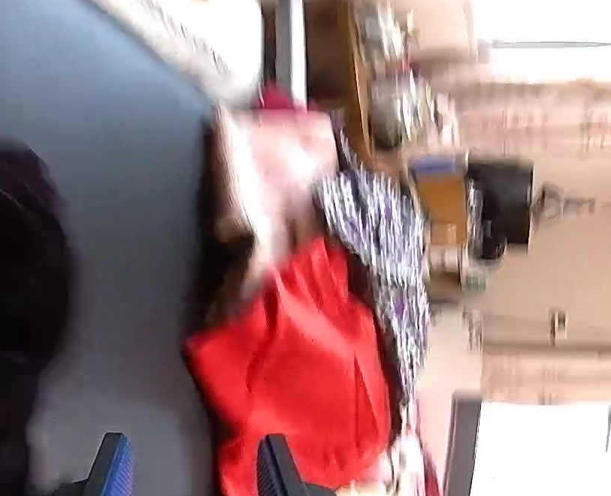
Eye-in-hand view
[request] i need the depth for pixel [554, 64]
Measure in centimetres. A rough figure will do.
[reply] approximately 141 cm
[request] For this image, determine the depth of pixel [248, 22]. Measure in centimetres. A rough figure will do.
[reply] approximately 75 cm
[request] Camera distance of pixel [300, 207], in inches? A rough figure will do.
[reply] approximately 22 in
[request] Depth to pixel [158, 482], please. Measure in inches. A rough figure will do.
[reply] approximately 14 in
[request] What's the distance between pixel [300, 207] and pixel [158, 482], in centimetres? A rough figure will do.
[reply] approximately 34 cm
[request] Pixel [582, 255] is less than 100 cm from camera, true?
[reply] no
